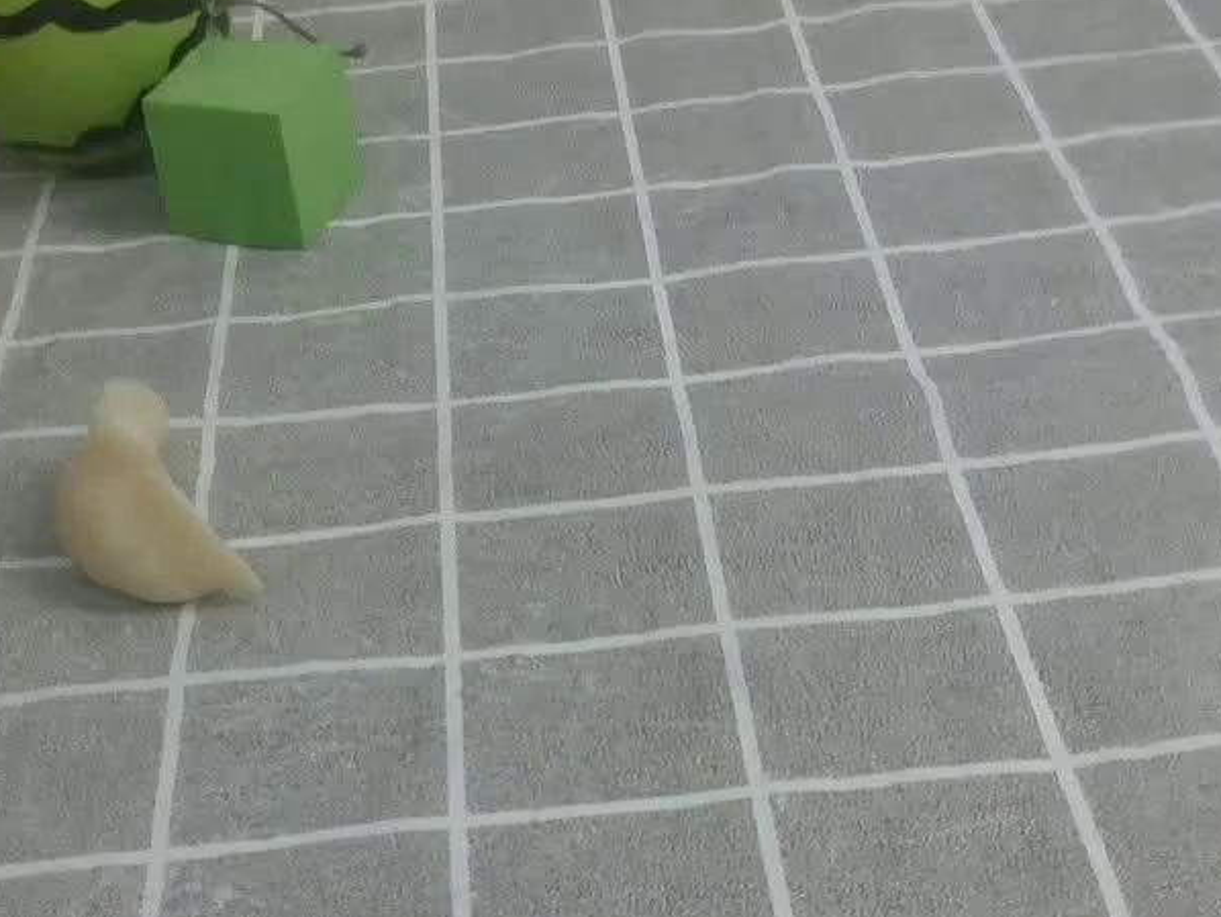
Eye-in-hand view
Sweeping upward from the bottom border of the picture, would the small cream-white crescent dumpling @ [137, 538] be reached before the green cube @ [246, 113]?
yes
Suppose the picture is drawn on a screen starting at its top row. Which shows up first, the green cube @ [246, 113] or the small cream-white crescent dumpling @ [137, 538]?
the green cube
